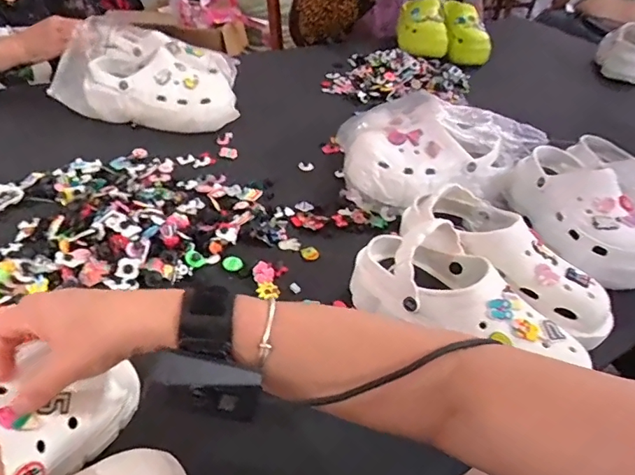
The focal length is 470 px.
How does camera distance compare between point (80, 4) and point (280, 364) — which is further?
point (80, 4)

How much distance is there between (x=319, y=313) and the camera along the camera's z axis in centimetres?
32.9

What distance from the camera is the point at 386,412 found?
328mm

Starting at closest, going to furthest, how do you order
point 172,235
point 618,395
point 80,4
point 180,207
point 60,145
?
point 618,395 < point 172,235 < point 180,207 < point 60,145 < point 80,4

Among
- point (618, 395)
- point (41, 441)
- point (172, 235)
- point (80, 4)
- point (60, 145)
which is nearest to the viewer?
point (618, 395)

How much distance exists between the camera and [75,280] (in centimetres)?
54.8

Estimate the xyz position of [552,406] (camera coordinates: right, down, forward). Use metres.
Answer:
(0.146, 0.105, 0.294)

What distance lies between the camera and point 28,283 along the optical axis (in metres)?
0.54

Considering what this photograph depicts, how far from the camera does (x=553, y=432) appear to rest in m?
0.29

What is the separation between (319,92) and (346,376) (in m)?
0.85

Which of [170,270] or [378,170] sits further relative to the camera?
[378,170]

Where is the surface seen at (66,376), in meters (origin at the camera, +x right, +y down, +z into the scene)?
(-0.172, 0.096, 0.324)

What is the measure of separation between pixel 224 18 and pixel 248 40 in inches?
10.56

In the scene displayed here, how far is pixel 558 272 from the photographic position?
0.54 meters

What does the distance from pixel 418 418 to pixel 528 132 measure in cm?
61.7

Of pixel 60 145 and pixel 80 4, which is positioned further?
pixel 80 4

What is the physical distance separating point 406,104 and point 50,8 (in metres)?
0.83

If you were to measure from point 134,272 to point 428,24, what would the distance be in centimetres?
101.5

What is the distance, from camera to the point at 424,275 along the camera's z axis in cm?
56.2

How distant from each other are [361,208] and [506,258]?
0.23 m

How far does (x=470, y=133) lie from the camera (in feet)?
2.38

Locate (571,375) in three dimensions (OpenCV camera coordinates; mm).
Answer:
(163, 89, 304)

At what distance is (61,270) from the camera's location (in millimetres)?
554
